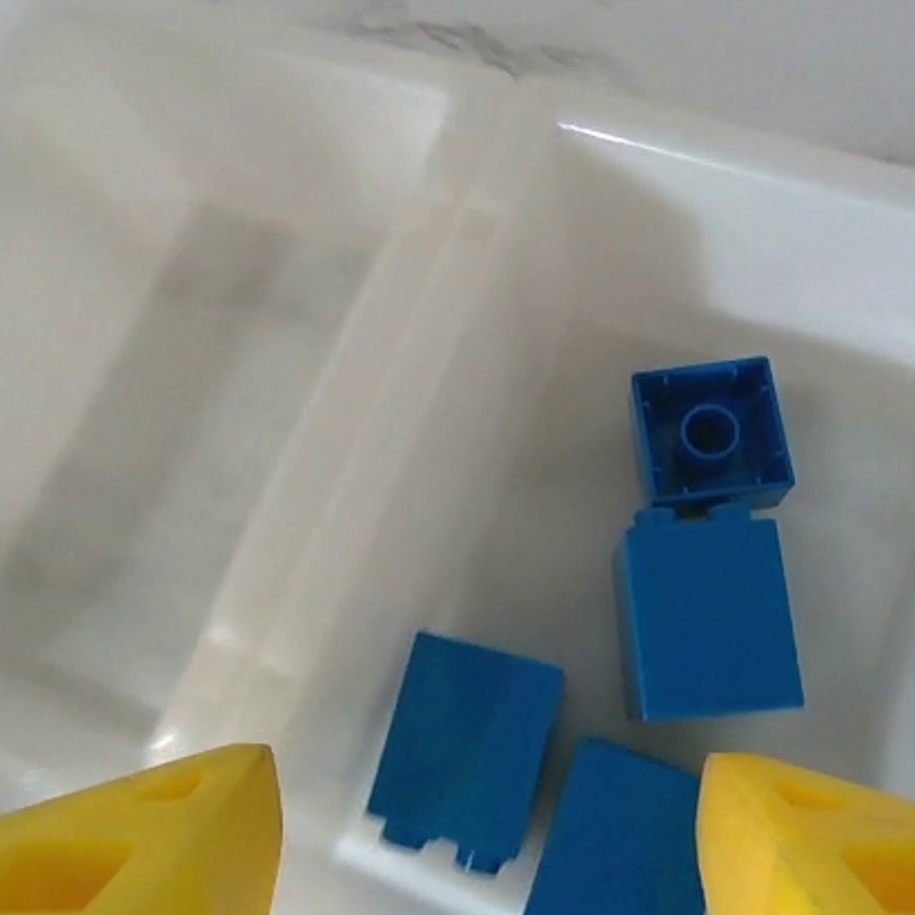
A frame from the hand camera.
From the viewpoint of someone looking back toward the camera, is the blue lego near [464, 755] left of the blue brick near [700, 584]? no
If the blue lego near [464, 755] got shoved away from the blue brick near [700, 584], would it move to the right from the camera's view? no
